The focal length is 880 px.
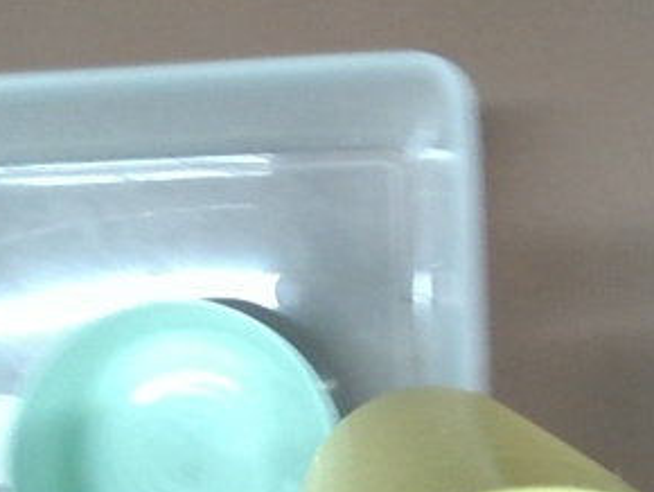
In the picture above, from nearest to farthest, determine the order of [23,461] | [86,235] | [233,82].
1. [233,82]
2. [23,461]
3. [86,235]

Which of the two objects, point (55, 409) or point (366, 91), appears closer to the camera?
point (366, 91)

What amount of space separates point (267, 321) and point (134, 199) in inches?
2.82

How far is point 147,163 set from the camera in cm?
35.2

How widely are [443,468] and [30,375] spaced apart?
0.830 ft

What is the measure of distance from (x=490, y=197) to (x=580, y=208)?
0.04 m

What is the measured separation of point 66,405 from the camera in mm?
341

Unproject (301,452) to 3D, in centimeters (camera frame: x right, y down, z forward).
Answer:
(-1.0, 8.3, 34.5)

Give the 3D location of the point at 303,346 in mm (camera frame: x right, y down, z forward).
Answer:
(-9, 40, 348)

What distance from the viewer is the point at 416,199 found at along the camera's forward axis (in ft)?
1.14

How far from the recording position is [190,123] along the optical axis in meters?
0.30

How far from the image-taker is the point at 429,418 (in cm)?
17.3

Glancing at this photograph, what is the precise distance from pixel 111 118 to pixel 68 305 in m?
0.10

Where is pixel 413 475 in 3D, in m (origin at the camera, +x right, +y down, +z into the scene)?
(0.014, 0.037, 0.140)

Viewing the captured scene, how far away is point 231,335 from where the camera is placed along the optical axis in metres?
0.35

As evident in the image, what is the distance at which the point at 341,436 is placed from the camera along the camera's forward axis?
187 millimetres

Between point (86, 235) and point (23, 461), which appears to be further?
point (86, 235)

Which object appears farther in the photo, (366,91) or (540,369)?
(540,369)

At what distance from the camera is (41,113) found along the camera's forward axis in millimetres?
282

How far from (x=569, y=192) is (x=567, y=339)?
58 millimetres

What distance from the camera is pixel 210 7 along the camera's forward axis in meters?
0.35

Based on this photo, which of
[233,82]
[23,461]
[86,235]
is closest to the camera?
[233,82]

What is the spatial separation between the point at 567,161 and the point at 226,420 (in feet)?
0.56
